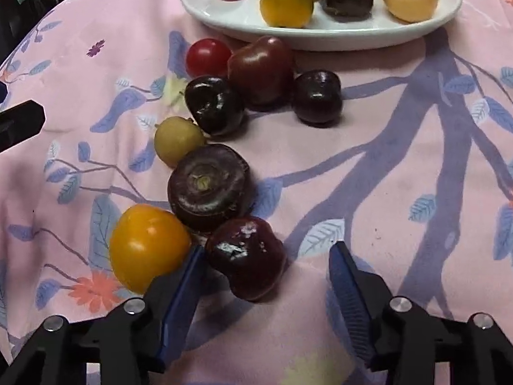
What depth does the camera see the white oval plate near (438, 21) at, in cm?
14.9 centimeters
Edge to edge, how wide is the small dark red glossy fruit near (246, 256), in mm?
24 millimeters
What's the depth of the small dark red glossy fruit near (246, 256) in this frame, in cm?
10.3 centimeters
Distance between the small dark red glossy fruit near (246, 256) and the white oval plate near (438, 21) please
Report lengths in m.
0.182 meters
